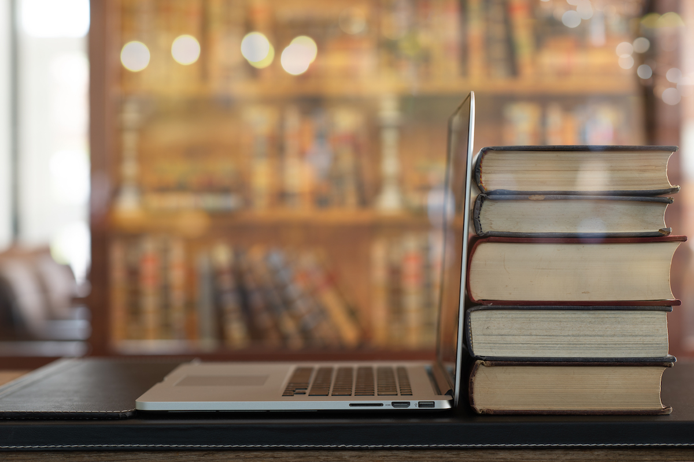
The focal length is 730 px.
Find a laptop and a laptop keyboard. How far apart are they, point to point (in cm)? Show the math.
Laptop: pixel (355, 375), depth ≈ 61.0 cm
Laptop keyboard: pixel (348, 381), depth ≈ 58.4 cm
Difference across the image ≈ 0.6 cm
Depth difference = 61.0 − 58.4 = 2.6 cm
Total distance = √(difference across the image² + depth difference²) = √(0.6² + 2.6²) = 2.7 cm
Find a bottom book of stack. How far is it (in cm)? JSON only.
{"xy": [568, 358], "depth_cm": 52.1}
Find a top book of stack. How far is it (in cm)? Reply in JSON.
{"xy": [575, 170], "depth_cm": 53.5}
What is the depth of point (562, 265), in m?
0.53
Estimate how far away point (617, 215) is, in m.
0.53
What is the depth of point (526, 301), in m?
0.53
